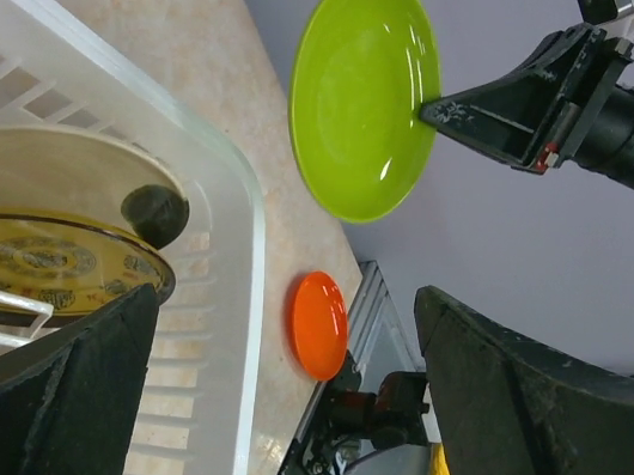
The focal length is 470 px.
Query: What's the distance from the claw tips to the lime-green plate at <366, 68>, in millimetres?
Result: 209
Query: Could you work out how far sideways the hand needs to shift to line up with the brown-yellow plate at <68, 261>, in millimetres? Positive means right.
Result: -129
Query: Along the viewing direction, how far away is the brown-yellow plate at <68, 261>, in millimetres?
Result: 275
